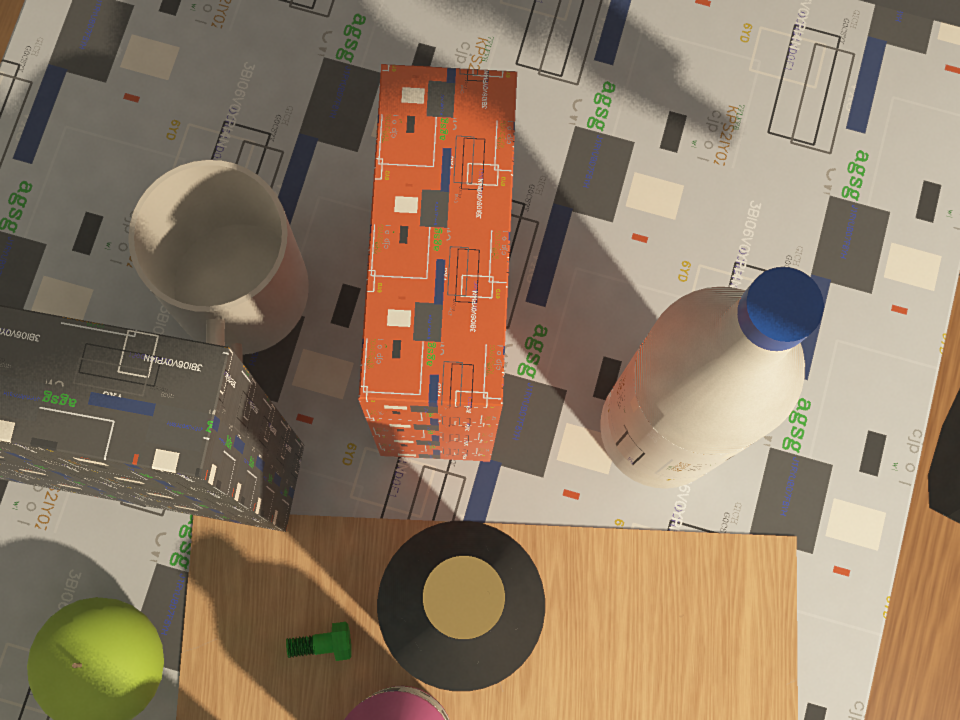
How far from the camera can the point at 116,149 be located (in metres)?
0.833

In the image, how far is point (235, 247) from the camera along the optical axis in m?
0.817

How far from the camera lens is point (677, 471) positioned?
71.7 cm

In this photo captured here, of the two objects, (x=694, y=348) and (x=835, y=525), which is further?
(x=835, y=525)

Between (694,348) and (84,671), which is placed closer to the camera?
(694,348)

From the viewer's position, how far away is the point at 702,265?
82.5 cm

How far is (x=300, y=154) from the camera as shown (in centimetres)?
83.5

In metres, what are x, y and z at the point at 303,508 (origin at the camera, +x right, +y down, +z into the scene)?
(-0.105, 0.089, 0.789)

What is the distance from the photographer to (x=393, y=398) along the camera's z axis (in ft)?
1.983

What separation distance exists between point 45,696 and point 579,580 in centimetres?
30.5

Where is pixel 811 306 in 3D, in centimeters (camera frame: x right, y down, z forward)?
(12.8, -2.1, 50.9)

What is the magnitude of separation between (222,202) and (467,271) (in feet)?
0.731

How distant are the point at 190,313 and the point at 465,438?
0.162 meters

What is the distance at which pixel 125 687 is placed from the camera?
708mm

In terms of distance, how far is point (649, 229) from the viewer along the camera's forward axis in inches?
32.65

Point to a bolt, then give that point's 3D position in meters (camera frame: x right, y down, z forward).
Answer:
(323,643), at (-0.090, 0.162, 0.756)

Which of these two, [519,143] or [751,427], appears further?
[519,143]

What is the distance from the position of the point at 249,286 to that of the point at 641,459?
0.870 feet
